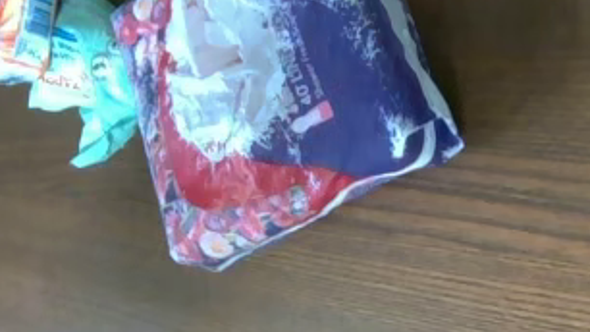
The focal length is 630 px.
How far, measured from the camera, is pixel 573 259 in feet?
0.699

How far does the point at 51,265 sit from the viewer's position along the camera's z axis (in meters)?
0.421

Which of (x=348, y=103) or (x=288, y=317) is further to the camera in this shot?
(x=288, y=317)

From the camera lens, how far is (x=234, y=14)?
23.7cm

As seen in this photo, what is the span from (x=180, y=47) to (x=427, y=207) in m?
0.117

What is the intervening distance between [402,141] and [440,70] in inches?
2.39

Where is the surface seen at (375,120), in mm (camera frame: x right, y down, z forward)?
(28, -15, 211)

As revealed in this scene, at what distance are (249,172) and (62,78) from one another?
181mm

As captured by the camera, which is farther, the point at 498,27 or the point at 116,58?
the point at 116,58

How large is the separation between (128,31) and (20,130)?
0.199m

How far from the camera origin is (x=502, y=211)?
0.232 meters

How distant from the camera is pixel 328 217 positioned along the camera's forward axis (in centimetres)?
28.5

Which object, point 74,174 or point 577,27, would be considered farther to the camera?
point 74,174

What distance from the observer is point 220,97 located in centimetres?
23.7

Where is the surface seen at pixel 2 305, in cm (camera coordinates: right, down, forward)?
(-19.1, 9.4, 45.3)

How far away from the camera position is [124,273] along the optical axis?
1.229 feet

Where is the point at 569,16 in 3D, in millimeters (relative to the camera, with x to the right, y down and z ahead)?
(102, -56, 221)

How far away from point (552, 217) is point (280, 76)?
112 millimetres

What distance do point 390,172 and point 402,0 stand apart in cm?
7.9

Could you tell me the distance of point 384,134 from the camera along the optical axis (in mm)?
210

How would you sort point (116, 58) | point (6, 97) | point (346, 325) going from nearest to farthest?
point (346, 325) < point (116, 58) < point (6, 97)

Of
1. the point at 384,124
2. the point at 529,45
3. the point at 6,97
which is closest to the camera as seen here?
the point at 384,124

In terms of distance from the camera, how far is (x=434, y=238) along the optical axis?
25.0cm
